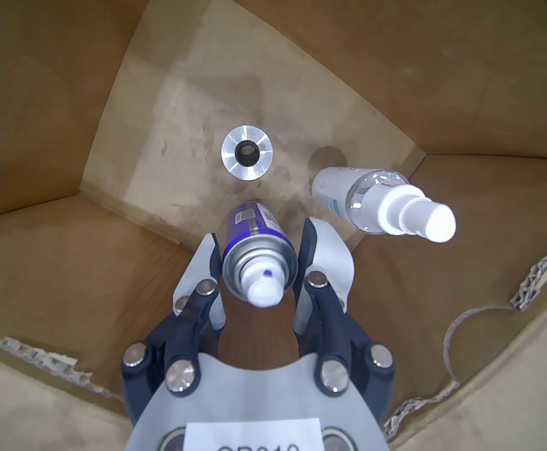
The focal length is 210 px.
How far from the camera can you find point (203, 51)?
7.04 inches

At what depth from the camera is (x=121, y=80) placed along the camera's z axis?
0.182 meters

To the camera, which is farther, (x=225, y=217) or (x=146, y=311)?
(x=225, y=217)

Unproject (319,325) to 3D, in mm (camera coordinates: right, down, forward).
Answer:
(18, 36, 73)

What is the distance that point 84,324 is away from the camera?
4.52 inches

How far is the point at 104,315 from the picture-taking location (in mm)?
126

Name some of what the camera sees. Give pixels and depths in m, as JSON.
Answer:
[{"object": "white spray bottle", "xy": [376, 205], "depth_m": 0.114}, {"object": "upright blue spray can", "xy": [256, 231], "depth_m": 0.110}]

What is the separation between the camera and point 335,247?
0.098 meters

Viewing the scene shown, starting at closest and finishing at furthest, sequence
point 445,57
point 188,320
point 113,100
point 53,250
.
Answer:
point 188,320, point 445,57, point 53,250, point 113,100

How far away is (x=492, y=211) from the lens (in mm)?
134

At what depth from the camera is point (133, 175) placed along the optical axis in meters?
0.210

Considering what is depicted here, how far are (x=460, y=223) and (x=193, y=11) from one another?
285mm

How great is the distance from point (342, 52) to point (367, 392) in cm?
21.2

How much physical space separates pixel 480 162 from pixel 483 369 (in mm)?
154

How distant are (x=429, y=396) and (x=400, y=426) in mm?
26

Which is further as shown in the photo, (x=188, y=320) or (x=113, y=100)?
(x=113, y=100)

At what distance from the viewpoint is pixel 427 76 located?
0.413 ft

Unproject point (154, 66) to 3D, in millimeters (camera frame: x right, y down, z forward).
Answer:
(-105, -144, 181)
